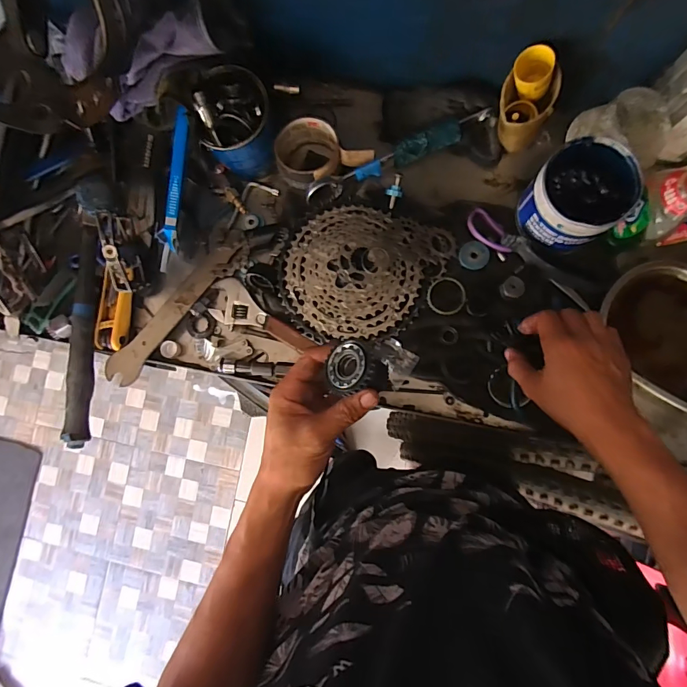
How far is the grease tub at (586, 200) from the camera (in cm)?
48.0
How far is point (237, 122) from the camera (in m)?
0.488
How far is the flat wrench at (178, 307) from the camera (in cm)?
55.6
